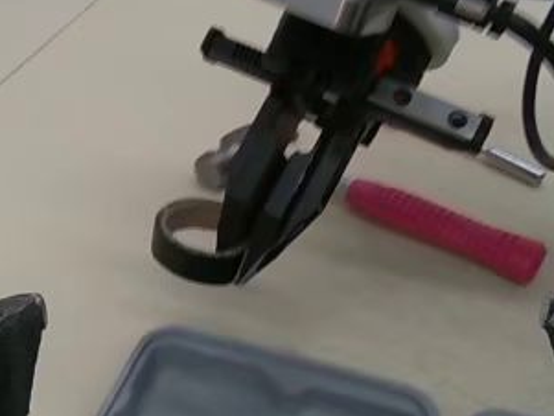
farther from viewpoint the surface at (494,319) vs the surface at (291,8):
the surface at (494,319)
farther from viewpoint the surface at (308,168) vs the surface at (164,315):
the surface at (164,315)
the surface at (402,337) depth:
32.4 cm
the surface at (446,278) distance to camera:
35.5 cm
